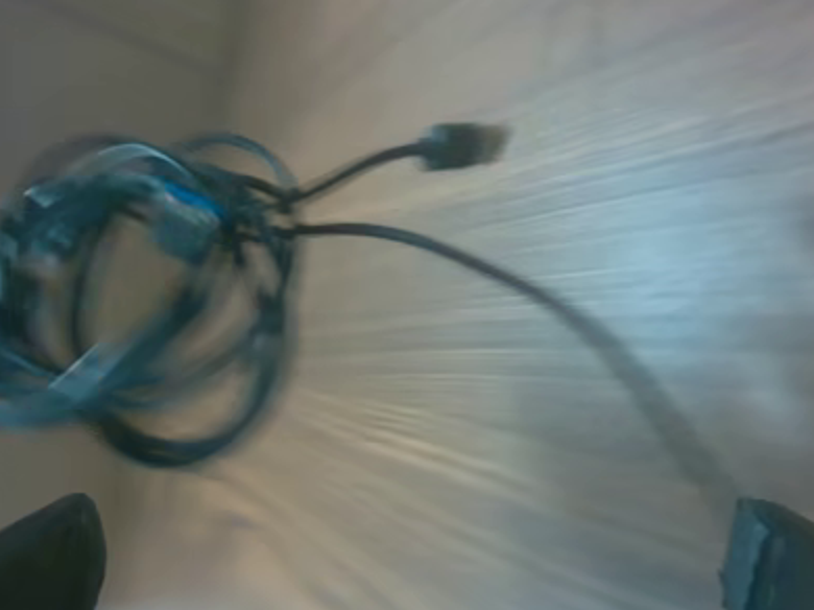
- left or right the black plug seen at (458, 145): Right
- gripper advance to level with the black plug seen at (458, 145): 12.6 inches
